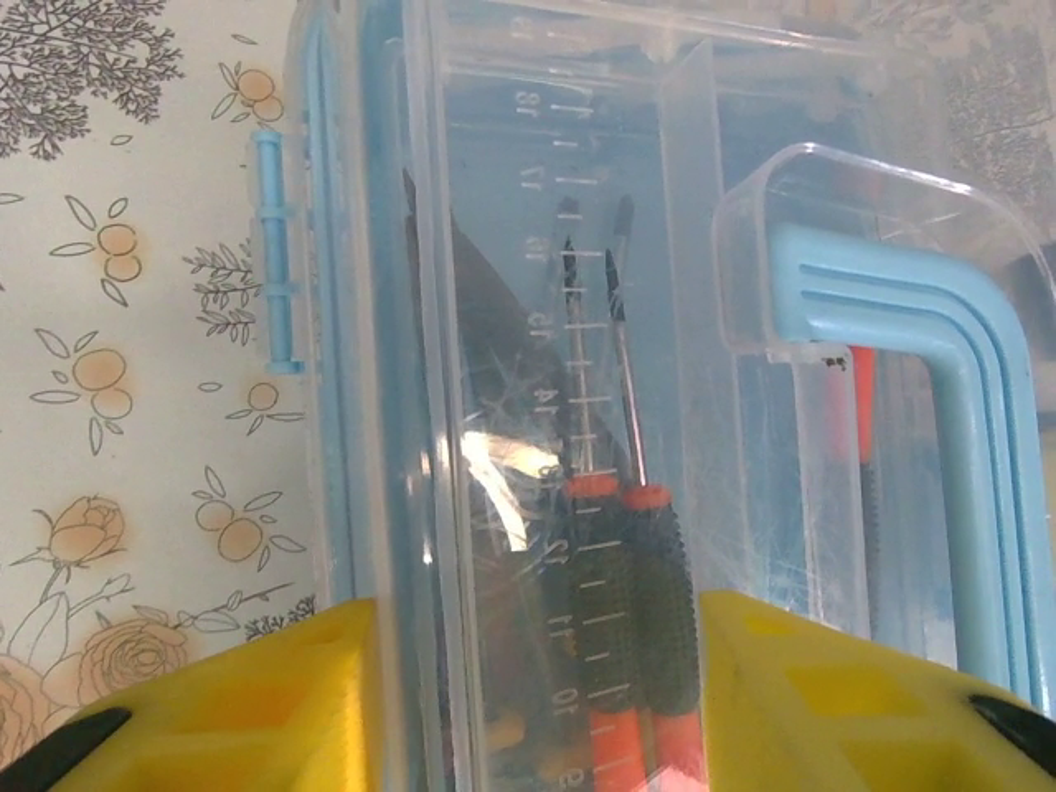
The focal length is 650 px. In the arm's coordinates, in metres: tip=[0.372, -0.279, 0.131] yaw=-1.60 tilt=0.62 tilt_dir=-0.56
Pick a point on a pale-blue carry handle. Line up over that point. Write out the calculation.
Pale-blue carry handle: pixel (845, 289)
Spot straight below the gripper: (419, 533)
Gap right in the image ≈ 0.049 m
Gap up in the image ≈ 0.051 m
Image right, in the arm's axes = (cos(yaw), sin(yaw)) = (cos(-1.60), sin(-1.60)) = (-0.029, -1.000)
Image up, in the arm's axes = (-sin(yaw), cos(yaw)) = (1.000, -0.029)
Move = gap right · image right + gap up · image up = 0.049 · (-0.029, -1.000) + 0.051 · (1.000, -0.029) = (0.050, -0.050) m
Target = tip + move = (0.372, -0.279) + (0.050, -0.050) = (0.422, -0.329) m
Length of the move = √(0.050² + (-0.050)²) = 0.071 m
Lined up already (within 0.02 m)? 0.071 ≥ 0.02, so no
